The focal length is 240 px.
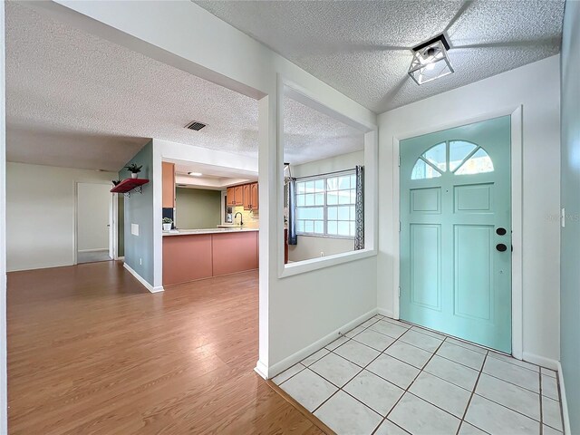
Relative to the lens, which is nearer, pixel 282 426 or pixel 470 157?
pixel 282 426

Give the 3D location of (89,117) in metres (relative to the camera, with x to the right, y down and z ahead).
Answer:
(-2.38, -1.19, 2.87)

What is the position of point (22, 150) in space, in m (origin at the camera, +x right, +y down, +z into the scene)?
(-4.76, -1.18, 4.31)

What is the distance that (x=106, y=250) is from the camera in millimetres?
8039

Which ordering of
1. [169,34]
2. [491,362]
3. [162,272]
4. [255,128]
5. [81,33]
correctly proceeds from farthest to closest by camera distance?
[162,272] → [255,128] → [491,362] → [81,33] → [169,34]

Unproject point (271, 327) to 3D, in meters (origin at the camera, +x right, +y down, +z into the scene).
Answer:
(-0.14, 0.81, 1.79)

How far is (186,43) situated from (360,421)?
2.38 meters

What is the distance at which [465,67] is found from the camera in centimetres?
198

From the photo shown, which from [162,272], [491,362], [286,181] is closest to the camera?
[491,362]

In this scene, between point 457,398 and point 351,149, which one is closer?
point 457,398

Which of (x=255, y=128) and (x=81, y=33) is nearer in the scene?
(x=81, y=33)

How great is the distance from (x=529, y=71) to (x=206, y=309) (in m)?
3.99

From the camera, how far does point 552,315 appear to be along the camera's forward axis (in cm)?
187

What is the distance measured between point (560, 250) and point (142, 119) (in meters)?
4.20

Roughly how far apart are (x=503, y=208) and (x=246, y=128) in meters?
2.93

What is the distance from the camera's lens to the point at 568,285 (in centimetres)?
141

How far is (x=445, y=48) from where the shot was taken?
1.69m

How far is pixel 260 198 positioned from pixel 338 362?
4.81 feet

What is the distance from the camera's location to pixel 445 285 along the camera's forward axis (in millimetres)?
2404

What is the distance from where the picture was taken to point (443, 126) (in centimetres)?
238

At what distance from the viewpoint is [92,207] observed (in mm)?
7809

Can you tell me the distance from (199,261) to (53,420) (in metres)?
3.14

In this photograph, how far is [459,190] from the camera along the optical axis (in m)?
2.32
